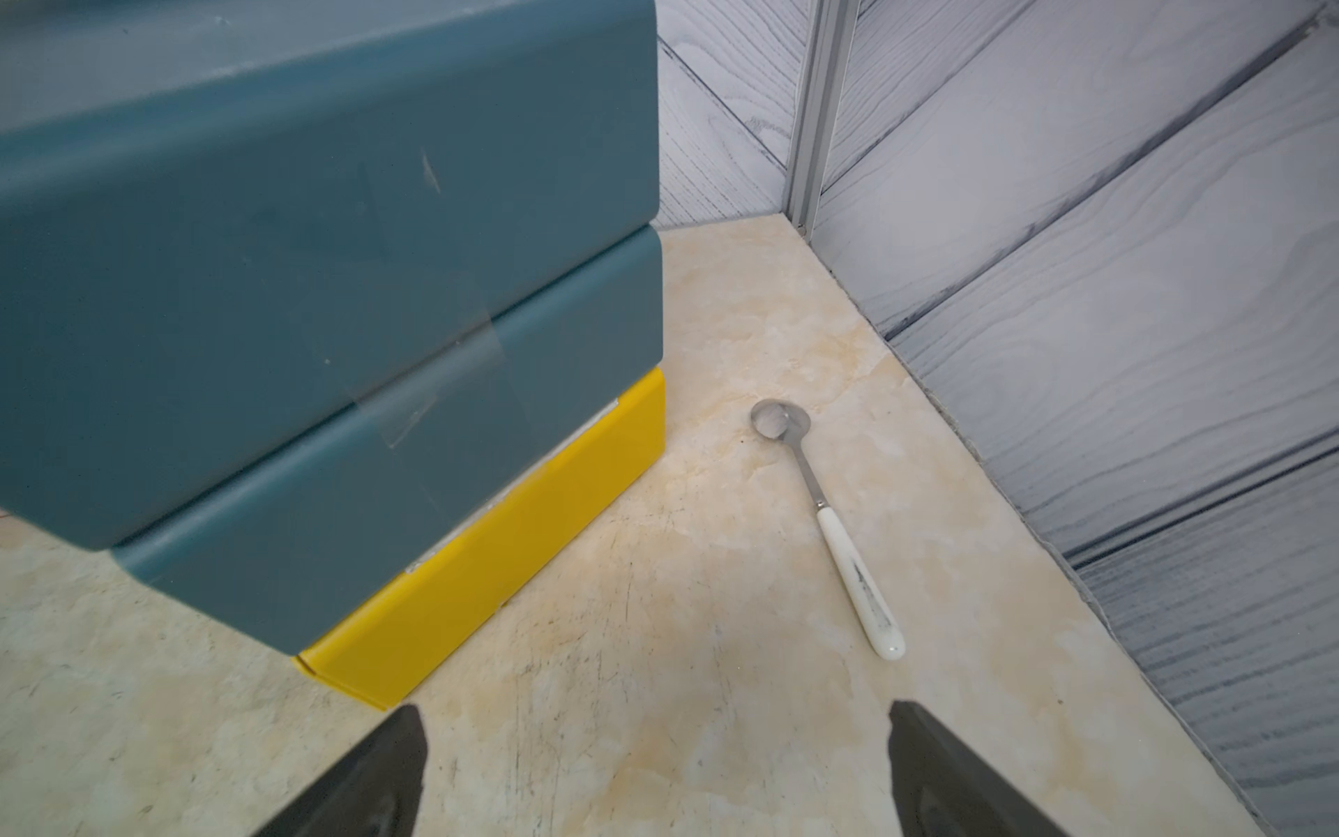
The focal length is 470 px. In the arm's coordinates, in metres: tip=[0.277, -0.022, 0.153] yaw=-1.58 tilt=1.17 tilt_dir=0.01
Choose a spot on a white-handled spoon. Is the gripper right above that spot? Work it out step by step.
White-handled spoon: at (828, 521)
Where the gripper would land: (690, 789)
Error right in the image ≈ 0.083 m
Error up in the image ≈ 0.121 m
Image right, in the arm's axes = (cos(yaw), sin(yaw)) = (cos(-1.58), sin(-1.58)) = (-0.009, -1.000)
Image up, in the arm's axes = (-sin(yaw), cos(yaw)) = (1.000, -0.009)
Move = error right × image right + error up × image up = 0.083 × (-0.009, -1.000) + 0.121 × (1.000, -0.009) = (0.120, -0.084) m
New position = tip + move = (0.277, -0.022) + (0.120, -0.084) = (0.397, -0.106) m
Distance to move = √(0.120² + (-0.084)²) = 0.146 m
Lined up (within 0.02 m)? 0.146 ≥ 0.02, so no
